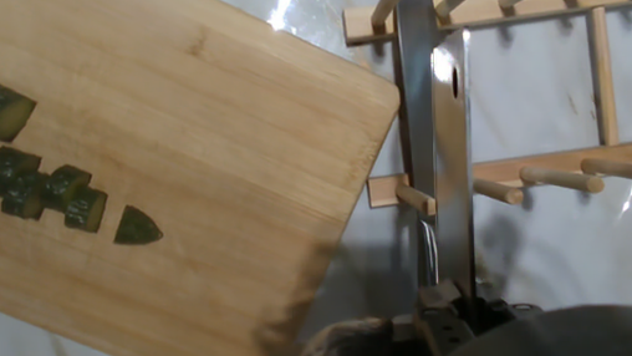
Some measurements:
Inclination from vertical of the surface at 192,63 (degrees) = 89
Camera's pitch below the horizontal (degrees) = 86
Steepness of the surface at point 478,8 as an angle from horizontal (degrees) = 1
